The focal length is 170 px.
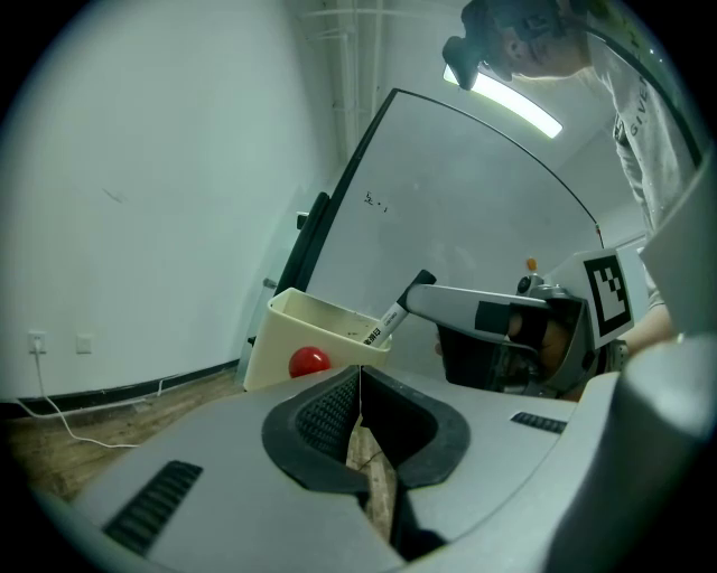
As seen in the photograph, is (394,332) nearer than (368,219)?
Yes

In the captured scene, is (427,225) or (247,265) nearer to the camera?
(427,225)

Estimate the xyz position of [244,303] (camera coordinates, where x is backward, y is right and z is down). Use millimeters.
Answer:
(-1505, -1124, 179)

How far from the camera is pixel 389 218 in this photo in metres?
0.270

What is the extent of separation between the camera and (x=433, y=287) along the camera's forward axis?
4.83 inches

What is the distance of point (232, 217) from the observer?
1.057 meters

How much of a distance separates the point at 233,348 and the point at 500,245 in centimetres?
211.9

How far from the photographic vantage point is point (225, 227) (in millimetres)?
1032

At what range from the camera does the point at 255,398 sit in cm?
6.3

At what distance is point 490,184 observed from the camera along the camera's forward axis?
0.311 metres

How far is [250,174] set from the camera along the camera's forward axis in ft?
3.413

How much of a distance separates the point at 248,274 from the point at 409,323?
1.645m

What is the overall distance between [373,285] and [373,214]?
0.399 ft

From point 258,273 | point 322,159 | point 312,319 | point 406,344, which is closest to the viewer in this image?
point 312,319

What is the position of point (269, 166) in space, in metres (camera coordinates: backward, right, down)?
(-1.177, -0.754, -1.030)

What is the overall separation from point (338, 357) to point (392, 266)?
6.67 inches

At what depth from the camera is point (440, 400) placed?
0.204ft

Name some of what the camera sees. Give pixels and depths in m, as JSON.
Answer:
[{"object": "marker", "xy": [399, 311], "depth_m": 0.144}, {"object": "cream pen box", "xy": [300, 336], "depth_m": 0.128}]
